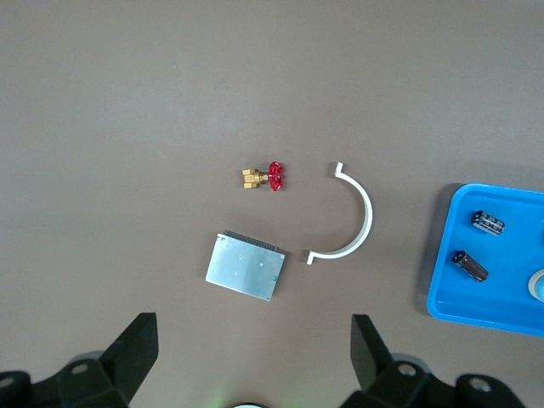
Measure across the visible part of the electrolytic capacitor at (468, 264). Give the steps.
True span: about 7.0 cm
Opposite edges: (455, 253), (485, 279)
Apparent span = sqrt((485 - 455)^2 + (279 - 253)^2) = 40 px
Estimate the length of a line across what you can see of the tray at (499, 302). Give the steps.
True span: about 26.5 cm
Opposite edges: (484, 326), (505, 187)
Apparent span = sqrt((505 - 484)^2 + (326 - 187)^2) = 141 px
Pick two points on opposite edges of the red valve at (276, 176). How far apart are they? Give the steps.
True span: about 5.1 cm
Opposite edges: (276, 161), (276, 190)
Apparent span = 190 - 161 = 29 px
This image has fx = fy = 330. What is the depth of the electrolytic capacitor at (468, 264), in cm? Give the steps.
Depth = focal length * true span / apparent span = 330 * 7.0 / 40 = 57.8 cm
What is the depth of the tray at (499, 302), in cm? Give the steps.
Depth = focal length * true span / apparent span = 330 * 26.5 / 141 = 62.0 cm
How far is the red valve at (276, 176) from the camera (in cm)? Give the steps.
Depth = focal length * true span / apparent span = 330 * 5.1 / 29 = 58.0 cm
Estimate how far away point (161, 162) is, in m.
0.630
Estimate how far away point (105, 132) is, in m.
0.626
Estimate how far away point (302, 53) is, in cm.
57.8
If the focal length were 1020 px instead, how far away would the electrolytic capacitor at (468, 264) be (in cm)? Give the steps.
Depth = focal length * true span / apparent span = 1020 * 7.0 / 40 = 178.5 cm
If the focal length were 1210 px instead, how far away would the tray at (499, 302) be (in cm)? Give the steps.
Depth = focal length * true span / apparent span = 1210 * 26.5 / 141 = 227.4 cm
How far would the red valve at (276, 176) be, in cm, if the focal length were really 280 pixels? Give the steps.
Depth = focal length * true span / apparent span = 280 * 5.1 / 29 = 49.2 cm
